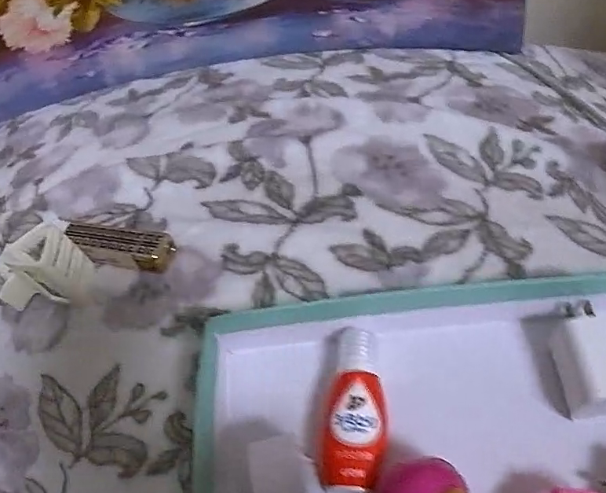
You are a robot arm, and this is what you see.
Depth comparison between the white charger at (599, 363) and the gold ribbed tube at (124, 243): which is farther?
The gold ribbed tube.
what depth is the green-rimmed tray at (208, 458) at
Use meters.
About 0.180 m.
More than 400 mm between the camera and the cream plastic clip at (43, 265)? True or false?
False.
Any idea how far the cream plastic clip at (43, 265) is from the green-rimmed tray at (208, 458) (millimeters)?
About 139 mm.
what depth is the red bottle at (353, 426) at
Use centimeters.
About 18.3 cm.
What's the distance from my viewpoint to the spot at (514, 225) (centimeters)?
About 27.2 cm.
